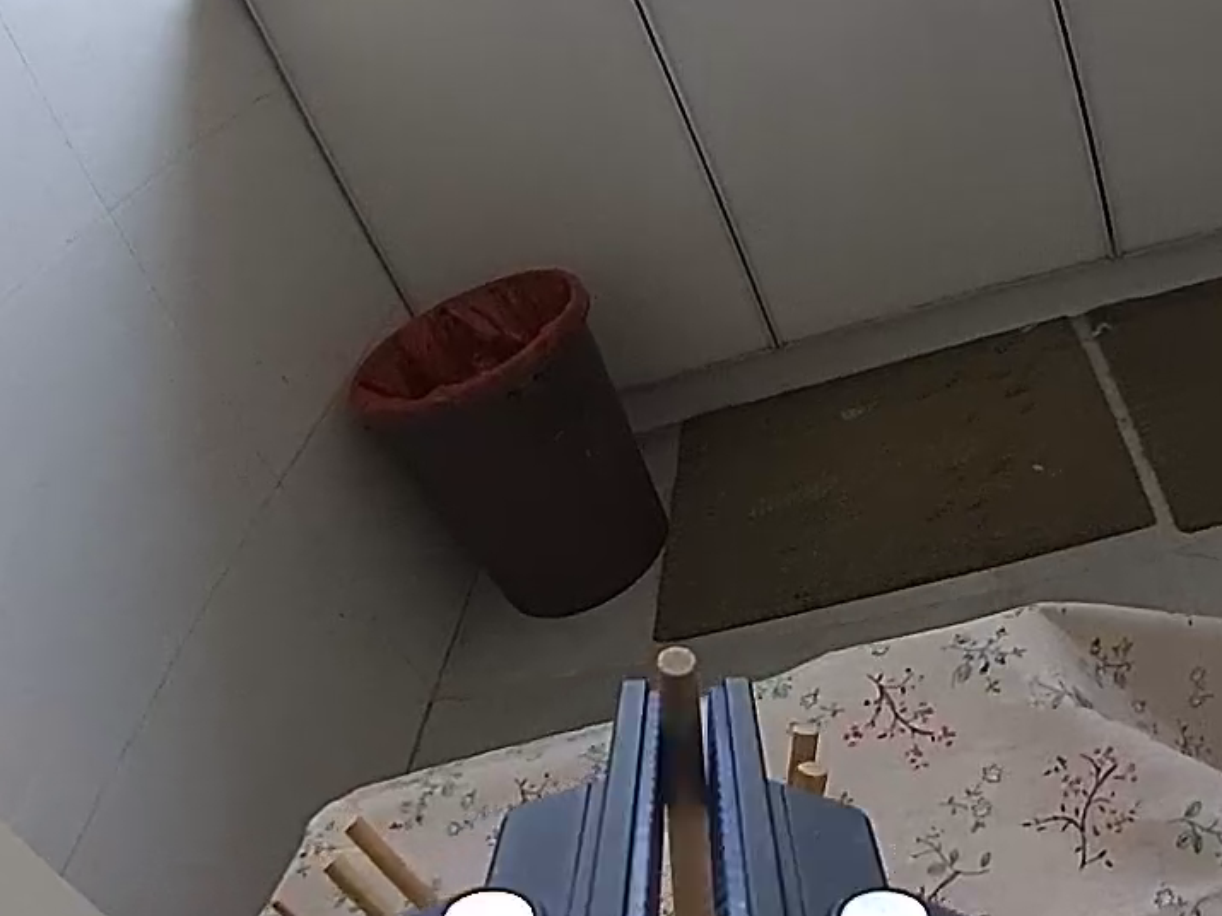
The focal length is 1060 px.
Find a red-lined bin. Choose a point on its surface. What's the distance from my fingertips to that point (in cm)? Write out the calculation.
Where the fingertips would meet: pixel (693, 749), depth ≈ 12.9 cm
Red-lined bin: pixel (518, 441), depth ≈ 98.3 cm
Forward = object depth - fingertip depth = 98.3 - 12.9 = 85.4 cm
Right of the fingertips ≈ -15.7 cm
Down from the fingertips ≈ -5.3 cm
Distance = √(forward² + right² + down²) = √(85.4² + (-15.7)² + (-5.3)²) = 87.0 cm
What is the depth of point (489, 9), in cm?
100.0
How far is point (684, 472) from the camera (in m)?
1.25
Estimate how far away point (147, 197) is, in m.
0.83
